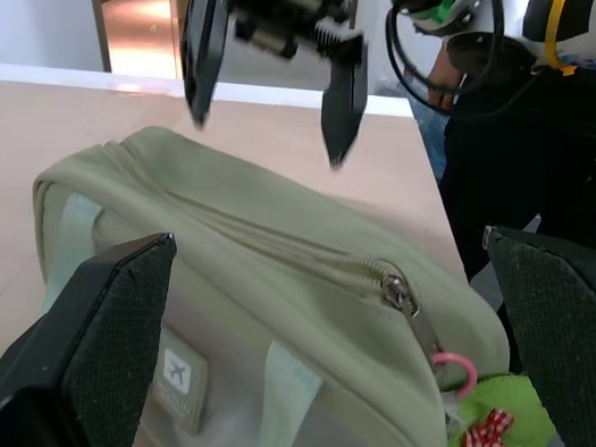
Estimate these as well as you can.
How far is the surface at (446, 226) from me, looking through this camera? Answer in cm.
I'd estimate 46.6 centimeters.
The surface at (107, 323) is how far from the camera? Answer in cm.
It's roughly 6.7 centimeters from the lens.
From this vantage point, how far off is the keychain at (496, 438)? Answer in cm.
About 18.8 centimeters from the camera.
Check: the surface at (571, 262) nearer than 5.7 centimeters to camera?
No.
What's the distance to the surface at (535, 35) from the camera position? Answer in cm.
I'd say 33.5 centimeters.
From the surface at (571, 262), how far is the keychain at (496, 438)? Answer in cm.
~14.7 centimeters
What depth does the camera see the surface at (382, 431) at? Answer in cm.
Depth: 14.8 centimeters.
